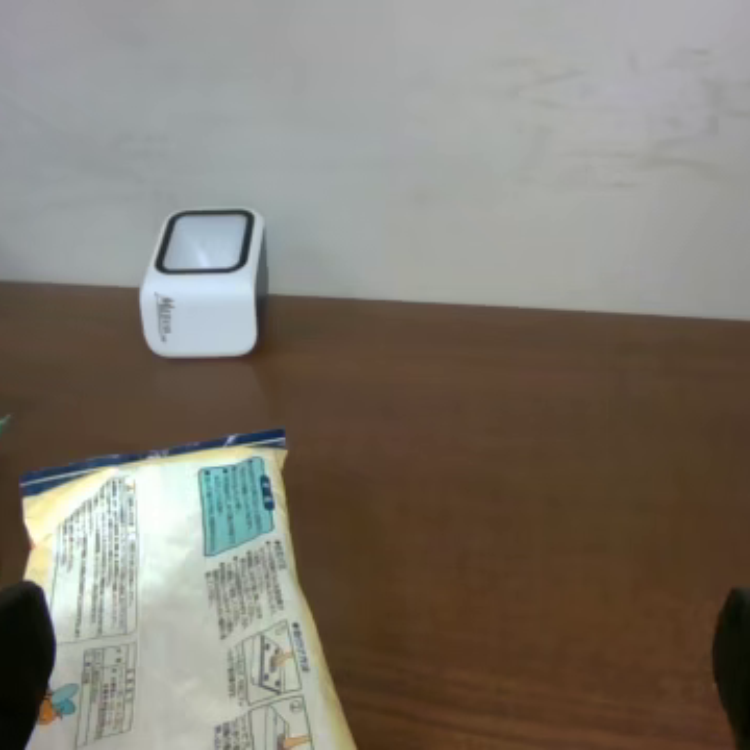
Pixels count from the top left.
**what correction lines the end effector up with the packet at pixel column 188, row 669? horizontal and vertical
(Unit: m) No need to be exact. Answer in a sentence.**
The move is 0.07 metres left and 0.14 metres down.

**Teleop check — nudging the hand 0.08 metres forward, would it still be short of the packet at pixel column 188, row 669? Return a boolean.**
True

